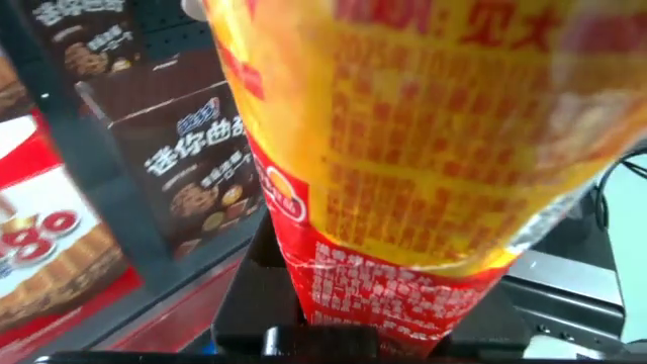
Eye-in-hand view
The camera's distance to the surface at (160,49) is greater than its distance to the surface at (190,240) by 14.4 centimeters.
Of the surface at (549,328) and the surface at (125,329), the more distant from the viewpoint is the surface at (549,328).
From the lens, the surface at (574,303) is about 40.9 centimeters away.
